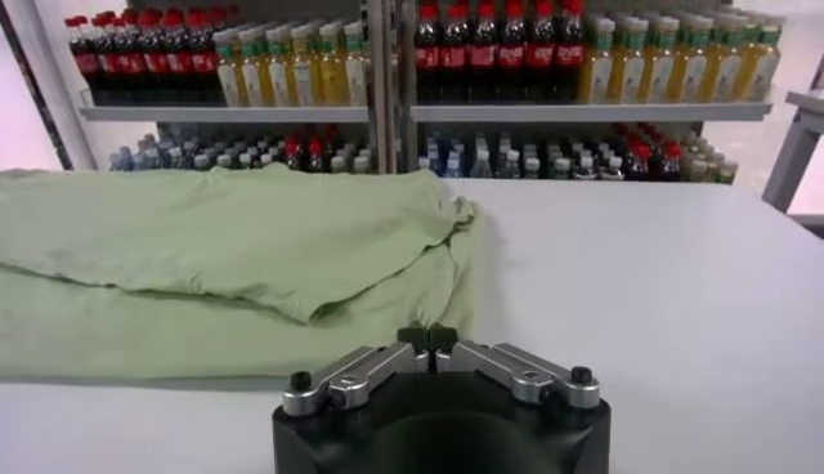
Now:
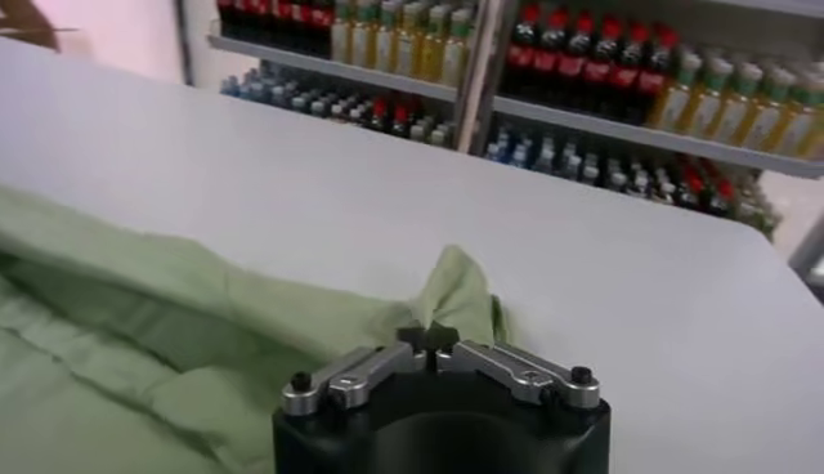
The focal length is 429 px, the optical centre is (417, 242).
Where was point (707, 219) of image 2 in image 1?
[680, 188]
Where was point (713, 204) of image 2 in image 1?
[666, 168]
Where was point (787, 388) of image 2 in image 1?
out of view
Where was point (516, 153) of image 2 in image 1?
[450, 162]
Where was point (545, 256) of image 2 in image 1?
[485, 297]
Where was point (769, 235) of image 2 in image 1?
[732, 186]
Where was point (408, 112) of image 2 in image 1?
[325, 144]
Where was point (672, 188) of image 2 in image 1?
[620, 161]
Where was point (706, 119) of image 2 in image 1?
[635, 81]
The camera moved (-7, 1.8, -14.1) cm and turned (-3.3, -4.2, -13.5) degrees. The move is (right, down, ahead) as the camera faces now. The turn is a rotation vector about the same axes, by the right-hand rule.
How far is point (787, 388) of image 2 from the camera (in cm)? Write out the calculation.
Match in image 1: out of view, so can't triangulate
Depth ~ 32.5 cm
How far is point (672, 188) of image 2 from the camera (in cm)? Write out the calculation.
Match in image 1: (620, 161)
Lens distortion: small
Corrected for the turn = (620, 161) rotated by (3.3, 4.2, 13.5) degrees = (679, 188)
Shift in x = 679 - 672 = 7 px, too small to triangulate
Depth ~ 121.7 cm
